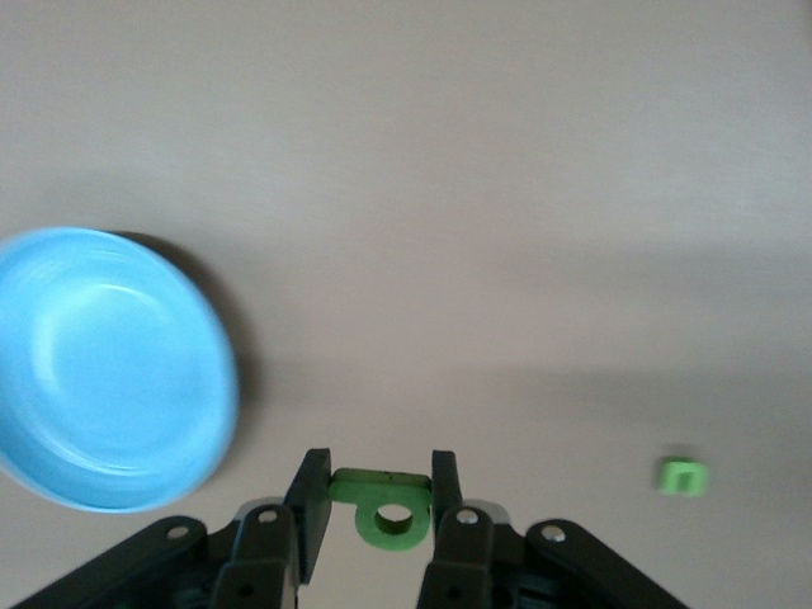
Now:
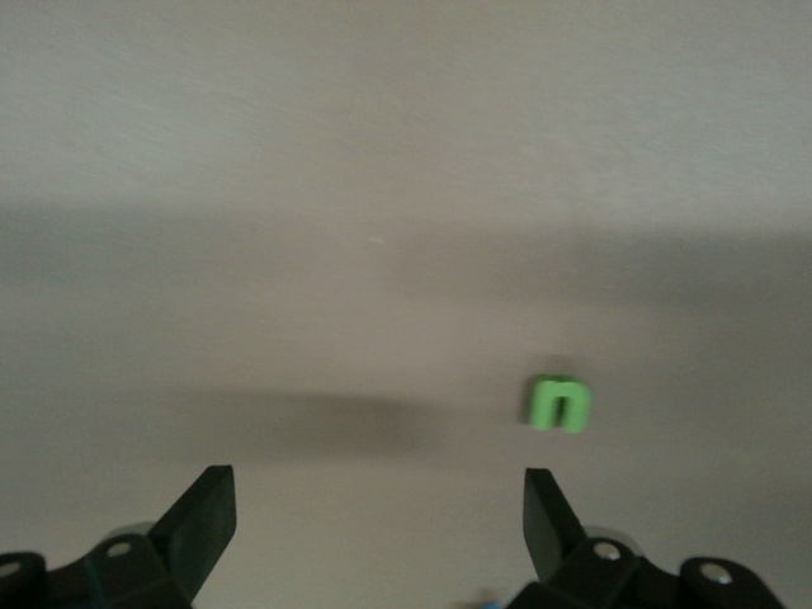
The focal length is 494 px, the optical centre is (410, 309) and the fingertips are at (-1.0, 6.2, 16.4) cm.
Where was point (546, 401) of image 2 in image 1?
[674, 474]
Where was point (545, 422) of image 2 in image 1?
[674, 488]
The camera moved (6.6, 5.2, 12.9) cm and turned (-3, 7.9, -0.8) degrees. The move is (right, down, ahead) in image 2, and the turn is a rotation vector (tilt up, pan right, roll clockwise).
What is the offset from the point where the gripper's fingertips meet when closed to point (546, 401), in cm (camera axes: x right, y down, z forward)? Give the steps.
In image 1: (674, 474)
Lens distortion: too large to triangulate
Depth by eye ≈ 21.2 cm
Right of the camera = (x - centre x) × depth / focal length = (546 - 410) × 21.2 / 494 = 5.8 cm
Down from the camera = (y - centre y) × depth / focal length = (401 - 309) × 21.2 / 494 = 3.9 cm
Offset = (right, down, depth) - fingertips = (5.8, 3.9, 21.2) - (-1.0, 6.2, 16.4) = (6.8, -2.3, 4.8) cm
Between the fingers? no
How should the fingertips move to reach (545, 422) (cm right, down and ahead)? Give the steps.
In image 1: (674, 488)
Lens distortion: too large to triangulate
Depth by eye ≈ 21.4 cm
Right of the camera = (x - centre x) × depth / focal length = (545 - 410) × 21.4 / 494 = 5.8 cm
Down from the camera = (y - centre y) × depth / focal length = (422 - 309) × 21.4 / 494 = 4.9 cm
Offset = (right, down, depth) - fingertips = (5.8, 4.9, 21.4) - (-1.0, 6.2, 16.4) = (6.8, -1.3, 5.0) cm
Between the fingers? no
